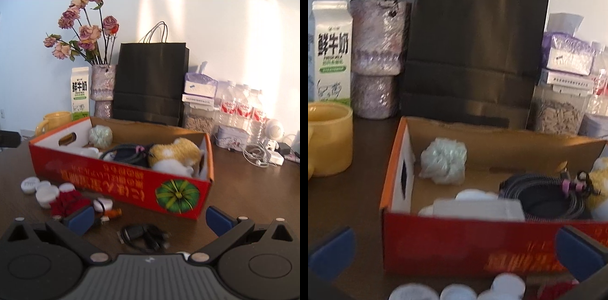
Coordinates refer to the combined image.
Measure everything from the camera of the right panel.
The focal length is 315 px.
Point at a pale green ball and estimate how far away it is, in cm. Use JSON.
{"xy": [444, 161], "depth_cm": 40.0}
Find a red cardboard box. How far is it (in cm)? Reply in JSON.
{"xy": [500, 249], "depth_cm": 25.0}
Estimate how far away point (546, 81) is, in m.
0.561
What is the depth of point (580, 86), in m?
0.557
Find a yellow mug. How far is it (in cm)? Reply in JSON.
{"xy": [320, 140], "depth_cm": 36.9}
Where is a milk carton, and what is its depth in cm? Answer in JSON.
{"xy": [331, 56], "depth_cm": 51.6}
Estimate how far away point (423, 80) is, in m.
0.598
